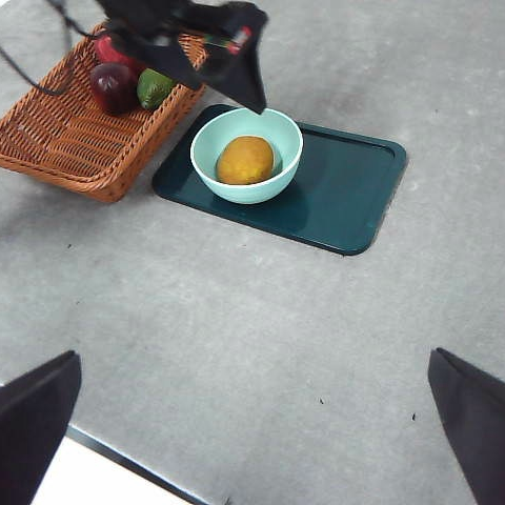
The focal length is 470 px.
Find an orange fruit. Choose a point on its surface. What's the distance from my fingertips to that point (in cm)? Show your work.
Where the fingertips would meet: at (258, 364), depth ≈ 12.3 cm
Orange fruit: at (244, 161), depth ≈ 50.2 cm
Forward = object depth - fingertip depth = 50.2 - 12.3 = 37.9 cm
Right of the fingertips ≈ -1.2 cm
Down from the fingertips ≈ -12.5 cm
Distance = √(forward² + right² + down²) = √(37.9² + (-1.2)² + (-12.5)²) = 39.9 cm
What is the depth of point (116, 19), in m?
0.40
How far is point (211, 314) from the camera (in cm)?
46.0
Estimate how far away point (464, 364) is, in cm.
11.0
